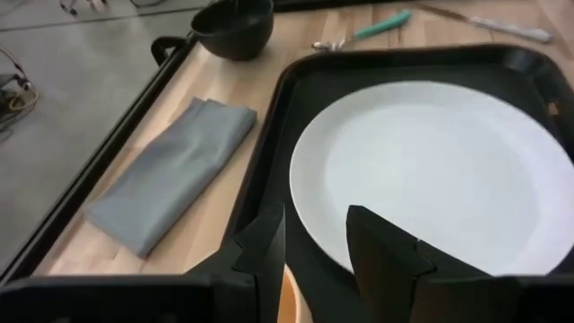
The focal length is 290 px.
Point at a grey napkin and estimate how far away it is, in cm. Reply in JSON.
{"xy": [138, 209], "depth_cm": 34.2}
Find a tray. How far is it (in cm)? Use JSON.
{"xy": [507, 71], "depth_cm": 38.6}
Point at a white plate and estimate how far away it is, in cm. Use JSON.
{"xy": [419, 151], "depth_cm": 32.9}
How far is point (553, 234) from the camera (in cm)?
24.1
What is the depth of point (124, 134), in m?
0.452
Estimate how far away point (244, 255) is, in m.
0.066
